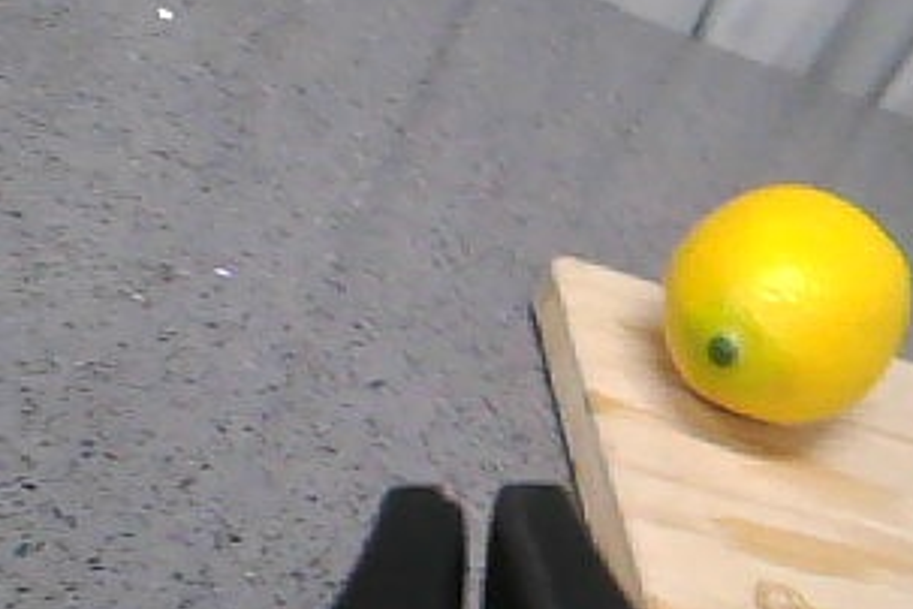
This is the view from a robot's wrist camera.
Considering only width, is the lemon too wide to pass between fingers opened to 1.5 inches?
Yep
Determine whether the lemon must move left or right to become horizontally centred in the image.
Left
